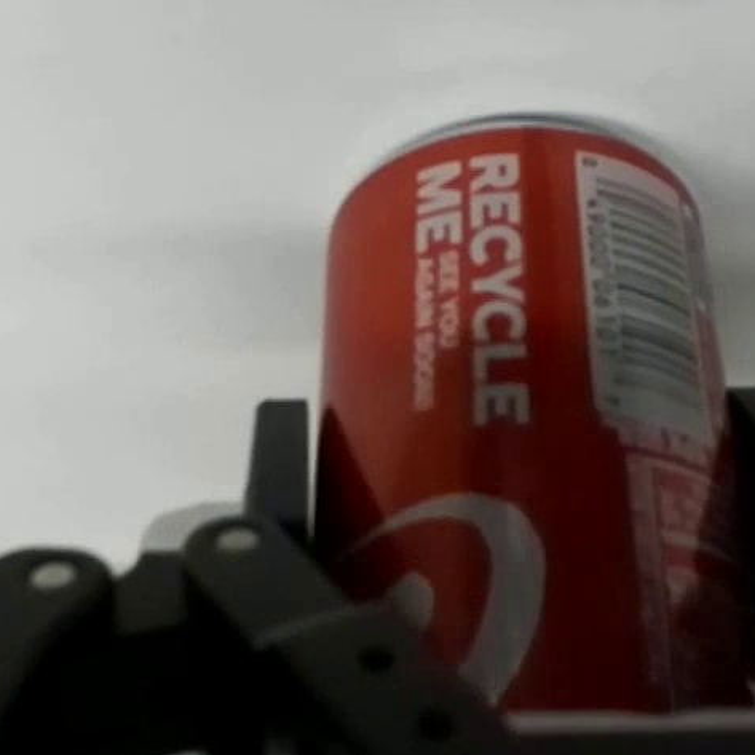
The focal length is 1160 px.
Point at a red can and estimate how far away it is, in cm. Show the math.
Position in the image: (521, 388)
Edge pixels: (318, 446), (723, 400)
Size in the image = √((723 − 318)² + (446 − 400)²) = 408 px
True size ≈ 5.2 cm
Depth = focal length × true size / size in the image = 1160 × 5.2 / 408 = 14.8 cm
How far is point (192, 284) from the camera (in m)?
0.208
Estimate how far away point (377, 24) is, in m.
0.152
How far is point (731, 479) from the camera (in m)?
0.145
